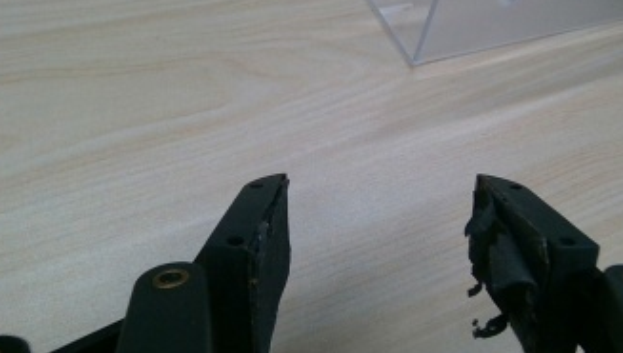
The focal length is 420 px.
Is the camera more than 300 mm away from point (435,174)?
no
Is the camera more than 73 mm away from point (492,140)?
yes
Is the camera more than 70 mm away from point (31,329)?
yes
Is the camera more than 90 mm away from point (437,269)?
yes
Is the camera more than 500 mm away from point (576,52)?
no
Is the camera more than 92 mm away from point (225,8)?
yes
